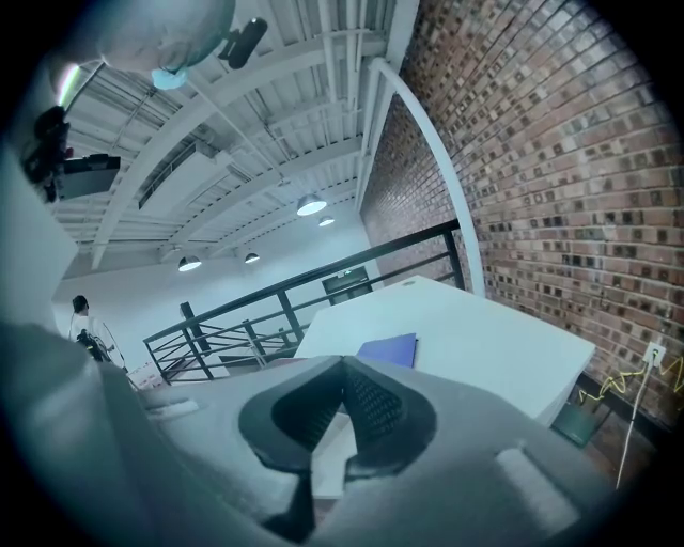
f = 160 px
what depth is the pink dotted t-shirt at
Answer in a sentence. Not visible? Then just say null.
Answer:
null
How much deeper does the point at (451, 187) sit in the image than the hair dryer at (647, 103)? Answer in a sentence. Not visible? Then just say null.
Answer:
null
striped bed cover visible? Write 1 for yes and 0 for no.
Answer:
0
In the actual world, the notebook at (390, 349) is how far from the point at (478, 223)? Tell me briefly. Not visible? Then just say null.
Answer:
Approximately 119.9 centimetres.
